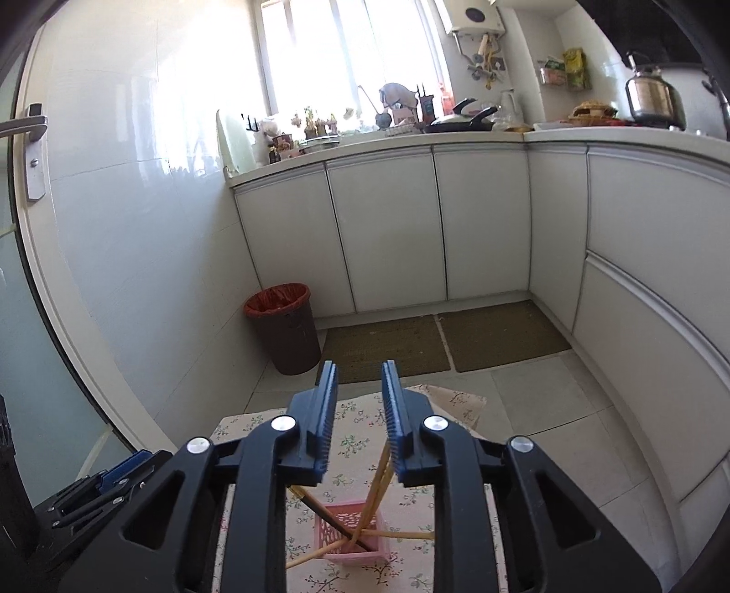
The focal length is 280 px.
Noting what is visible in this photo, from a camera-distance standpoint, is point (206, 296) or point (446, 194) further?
point (446, 194)

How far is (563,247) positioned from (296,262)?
1038 millimetres

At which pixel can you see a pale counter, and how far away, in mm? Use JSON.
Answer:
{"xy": [457, 138], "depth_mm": 859}

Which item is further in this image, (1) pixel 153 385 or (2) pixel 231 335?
(2) pixel 231 335

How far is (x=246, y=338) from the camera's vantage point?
3.373 ft

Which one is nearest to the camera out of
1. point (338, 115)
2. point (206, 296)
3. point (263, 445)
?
point (263, 445)

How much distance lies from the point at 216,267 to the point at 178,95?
655 mm

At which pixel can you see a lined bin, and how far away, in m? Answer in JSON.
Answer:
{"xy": [285, 335], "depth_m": 0.981}

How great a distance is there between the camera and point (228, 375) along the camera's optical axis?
2.858 feet

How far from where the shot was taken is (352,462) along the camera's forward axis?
417 millimetres

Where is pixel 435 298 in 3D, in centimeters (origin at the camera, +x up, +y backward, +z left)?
(1.4, -119.4, -32.5)

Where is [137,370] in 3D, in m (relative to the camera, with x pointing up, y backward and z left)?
(-0.161, -0.488, 0.521)

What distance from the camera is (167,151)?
2.000 feet

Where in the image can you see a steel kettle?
(655,98)

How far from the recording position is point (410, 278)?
3.777ft

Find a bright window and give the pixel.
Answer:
(346, 49)

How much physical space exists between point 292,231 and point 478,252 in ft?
2.492

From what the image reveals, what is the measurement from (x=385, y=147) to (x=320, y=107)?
82.6 cm

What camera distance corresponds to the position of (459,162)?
910mm

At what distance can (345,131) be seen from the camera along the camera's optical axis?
1390 mm

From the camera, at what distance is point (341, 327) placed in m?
1.311
